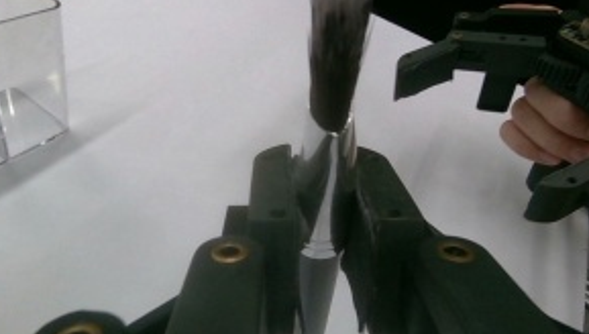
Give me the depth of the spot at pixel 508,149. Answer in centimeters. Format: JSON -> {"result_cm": 39.3}
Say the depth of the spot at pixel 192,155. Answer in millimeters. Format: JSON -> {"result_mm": 286}
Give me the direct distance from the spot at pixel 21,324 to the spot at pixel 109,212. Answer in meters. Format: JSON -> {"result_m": 0.069}
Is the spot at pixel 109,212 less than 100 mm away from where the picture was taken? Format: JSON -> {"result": false}
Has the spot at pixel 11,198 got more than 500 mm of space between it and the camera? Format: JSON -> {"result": false}
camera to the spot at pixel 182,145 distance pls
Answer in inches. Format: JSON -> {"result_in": 11.4}
